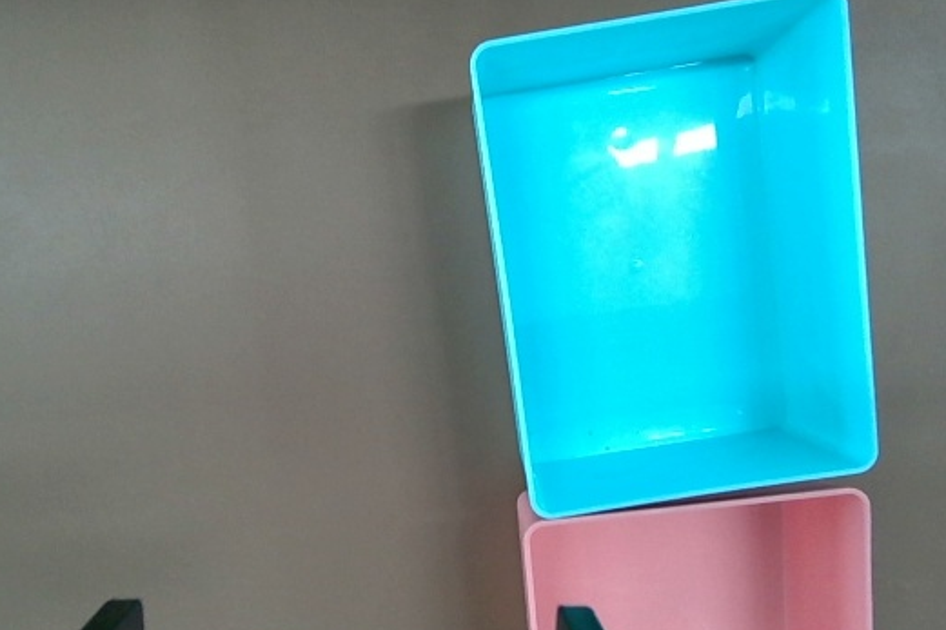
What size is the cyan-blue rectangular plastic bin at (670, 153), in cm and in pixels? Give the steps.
True size ≈ 32.3 cm
Edge pixels: (654, 14), (720, 491)
Apparent size = √((720 - 654)² + (491 - 14)²) = 482 px
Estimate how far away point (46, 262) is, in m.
0.572
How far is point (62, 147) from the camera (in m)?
0.561
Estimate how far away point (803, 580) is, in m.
0.568
